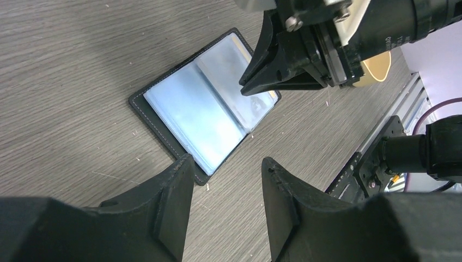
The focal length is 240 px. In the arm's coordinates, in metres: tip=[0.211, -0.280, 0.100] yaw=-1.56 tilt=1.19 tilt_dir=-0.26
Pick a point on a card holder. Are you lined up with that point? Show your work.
Card holder: at (196, 65)
Where the gripper would land if lowered vertically: (178, 169)
Error right in the picture: about 0.008 m
Error up in the picture: about 0.102 m
Picture right, in the arm's axes = (cos(yaw), sin(yaw)) = (cos(-1.56), sin(-1.56)) = (0.011, -1.000)
Picture up, in the arm's axes = (-sin(yaw), cos(yaw)) = (1.000, 0.011)
Move = error right * picture right + error up * picture up = 0.008 * (0.011, -1.000) + 0.102 * (1.000, 0.011) = (0.102, -0.007) m
New position = tip + move = (0.211, -0.280) + (0.102, -0.007) = (0.313, -0.287) m
Length of the move = sqrt(0.102^2 + (-0.007)^2) = 0.102 m
Lined up (within 0.02 m)? 0.102 >= 0.02, so no
